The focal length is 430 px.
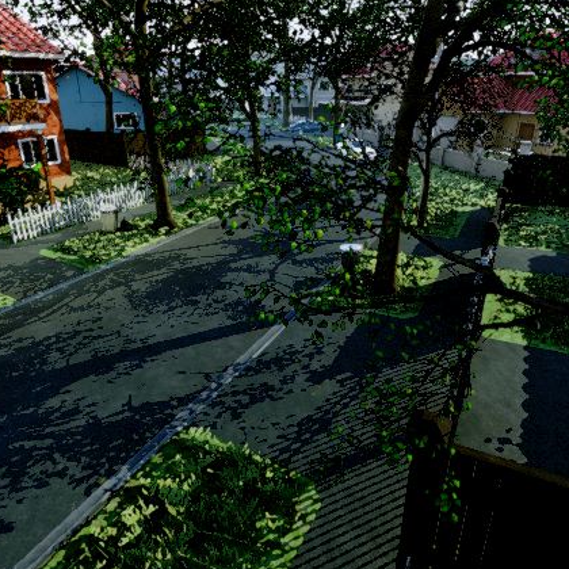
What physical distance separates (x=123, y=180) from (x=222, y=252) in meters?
12.9

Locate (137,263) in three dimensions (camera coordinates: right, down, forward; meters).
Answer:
(-4.92, -0.75, 14.53)

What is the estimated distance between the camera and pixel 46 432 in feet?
25.4

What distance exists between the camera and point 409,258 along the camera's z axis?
1449 cm

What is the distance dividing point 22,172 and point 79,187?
429 centimetres

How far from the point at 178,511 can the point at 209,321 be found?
526 cm

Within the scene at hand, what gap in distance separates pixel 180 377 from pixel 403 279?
7299 mm

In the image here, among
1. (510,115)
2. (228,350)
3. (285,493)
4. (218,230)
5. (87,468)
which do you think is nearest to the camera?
(285,493)

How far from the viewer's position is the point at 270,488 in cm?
659

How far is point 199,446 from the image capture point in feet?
24.4

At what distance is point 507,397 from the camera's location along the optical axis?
825 centimetres

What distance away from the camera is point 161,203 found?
677 inches

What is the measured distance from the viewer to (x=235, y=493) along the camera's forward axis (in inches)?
258

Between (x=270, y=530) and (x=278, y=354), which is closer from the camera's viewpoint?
(x=270, y=530)

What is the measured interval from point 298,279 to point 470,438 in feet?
23.2

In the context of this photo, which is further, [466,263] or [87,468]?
[87,468]

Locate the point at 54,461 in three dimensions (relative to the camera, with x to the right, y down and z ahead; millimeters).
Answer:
(-3663, 2786, 7192)

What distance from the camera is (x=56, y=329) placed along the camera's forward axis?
35.2ft

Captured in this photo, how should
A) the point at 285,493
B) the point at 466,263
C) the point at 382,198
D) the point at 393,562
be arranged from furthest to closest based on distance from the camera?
the point at 382,198, the point at 285,493, the point at 393,562, the point at 466,263

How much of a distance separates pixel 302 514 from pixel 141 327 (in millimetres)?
6327

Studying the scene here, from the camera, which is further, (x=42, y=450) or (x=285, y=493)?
(x=42, y=450)

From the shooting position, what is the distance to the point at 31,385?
8855 millimetres

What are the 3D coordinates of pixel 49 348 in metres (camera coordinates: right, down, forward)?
(-5.32, 1.42, 10.00)
